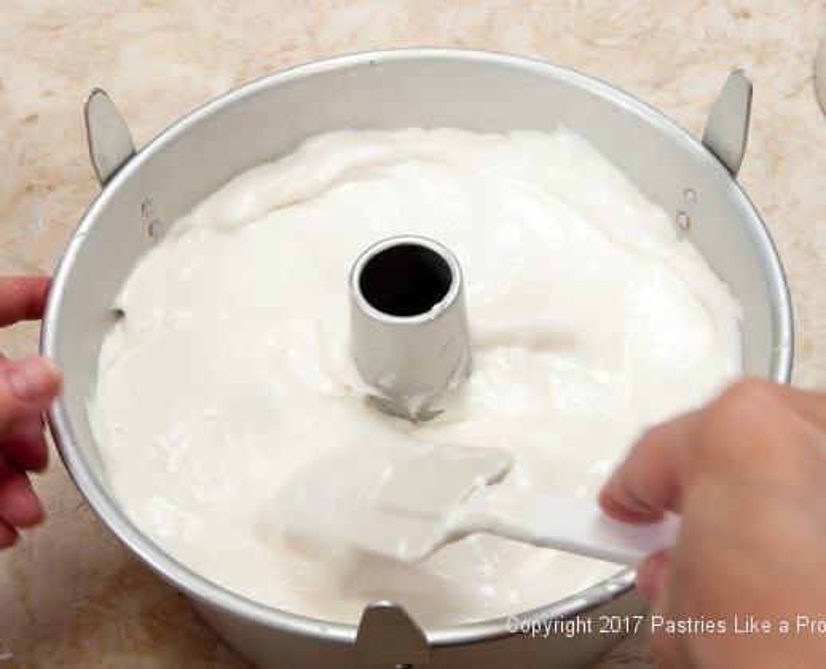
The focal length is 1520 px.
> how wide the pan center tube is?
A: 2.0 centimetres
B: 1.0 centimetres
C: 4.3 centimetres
C: 4.3 centimetres
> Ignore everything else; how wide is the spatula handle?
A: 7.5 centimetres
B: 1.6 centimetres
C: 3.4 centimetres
B: 1.6 centimetres
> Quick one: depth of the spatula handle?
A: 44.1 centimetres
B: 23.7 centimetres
A: 44.1 centimetres
